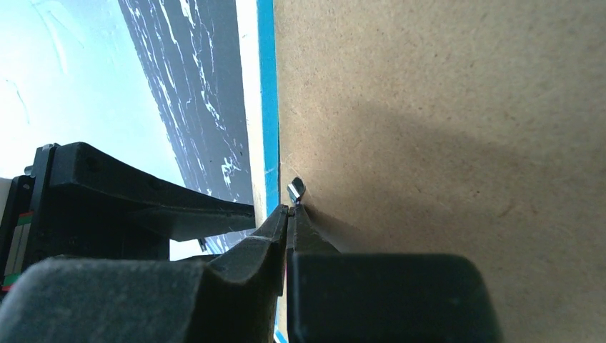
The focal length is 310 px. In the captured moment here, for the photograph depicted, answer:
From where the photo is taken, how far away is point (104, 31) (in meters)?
0.401

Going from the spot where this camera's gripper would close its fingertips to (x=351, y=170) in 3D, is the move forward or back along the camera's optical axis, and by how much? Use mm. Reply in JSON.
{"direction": "back", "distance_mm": 44}

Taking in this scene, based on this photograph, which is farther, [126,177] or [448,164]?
[126,177]

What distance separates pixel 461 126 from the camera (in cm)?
6.6

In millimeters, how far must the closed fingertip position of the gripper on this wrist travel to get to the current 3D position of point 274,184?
17

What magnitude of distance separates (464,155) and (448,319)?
0.157 ft

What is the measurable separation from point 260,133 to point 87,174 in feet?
0.254

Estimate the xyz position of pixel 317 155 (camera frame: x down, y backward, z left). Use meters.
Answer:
(-0.007, -0.120, -0.005)

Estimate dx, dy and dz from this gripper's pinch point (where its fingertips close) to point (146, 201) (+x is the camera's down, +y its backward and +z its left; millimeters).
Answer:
(-4, -6, 71)

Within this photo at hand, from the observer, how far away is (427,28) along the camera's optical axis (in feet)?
0.208

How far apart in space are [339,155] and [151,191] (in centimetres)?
10.6

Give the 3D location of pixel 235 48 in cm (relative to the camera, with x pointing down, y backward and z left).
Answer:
(-6.8, -16.6, 3.7)

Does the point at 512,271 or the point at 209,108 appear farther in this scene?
the point at 209,108

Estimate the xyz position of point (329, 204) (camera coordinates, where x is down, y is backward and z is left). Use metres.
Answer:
(0.012, -0.127, -0.011)

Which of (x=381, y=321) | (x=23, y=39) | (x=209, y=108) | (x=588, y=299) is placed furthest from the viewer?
(x=23, y=39)

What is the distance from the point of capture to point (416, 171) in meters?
0.082

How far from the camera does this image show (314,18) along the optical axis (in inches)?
3.53

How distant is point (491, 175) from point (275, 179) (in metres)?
0.106

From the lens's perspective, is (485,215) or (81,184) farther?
(81,184)

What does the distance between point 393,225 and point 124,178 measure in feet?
0.418

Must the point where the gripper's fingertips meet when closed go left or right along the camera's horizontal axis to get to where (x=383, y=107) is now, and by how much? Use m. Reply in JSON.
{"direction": "right", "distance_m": 0.029}

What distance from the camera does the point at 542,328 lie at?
2.72 inches

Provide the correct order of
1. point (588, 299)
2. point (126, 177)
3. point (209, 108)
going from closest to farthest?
point (588, 299)
point (126, 177)
point (209, 108)

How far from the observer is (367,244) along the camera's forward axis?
0.116m

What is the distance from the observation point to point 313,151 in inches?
4.78

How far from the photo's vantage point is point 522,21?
1.96 inches
